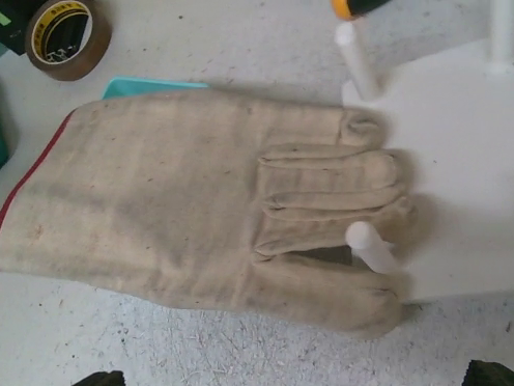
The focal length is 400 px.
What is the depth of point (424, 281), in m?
0.221
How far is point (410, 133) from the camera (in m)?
0.254
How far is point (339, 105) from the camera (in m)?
0.298
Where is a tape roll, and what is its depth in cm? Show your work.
Pixel: (54, 56)
Endpoints: (26, 40), (109, 40)
Span in pixels = 109 - 26 = 83 px
Physical span ≈ 9.9 cm
Distance = focal length · physical span / span in pixels = 400 · 9.9 / 83 = 47.7 cm
